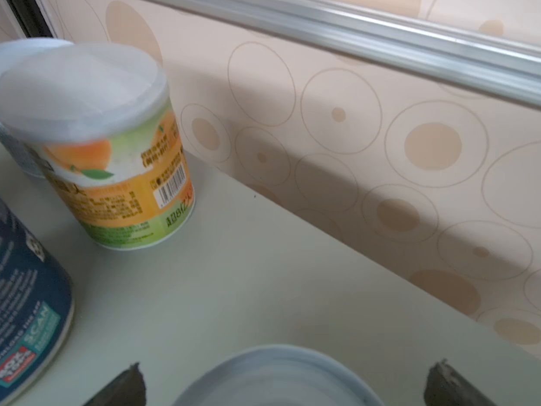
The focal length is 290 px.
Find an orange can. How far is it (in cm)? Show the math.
Location: (114, 156)
Edges: (50, 183), (168, 91)
Apparent span = √((168 - 50)² + (183 - 91)²) = 150 px
Real span ≈ 7.2 cm
Depth = focal length · real span / apparent span = 290 · 7.2 / 150 = 13.9 cm
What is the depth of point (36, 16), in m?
0.490
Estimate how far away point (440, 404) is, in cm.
8.5
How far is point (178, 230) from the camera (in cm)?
19.5
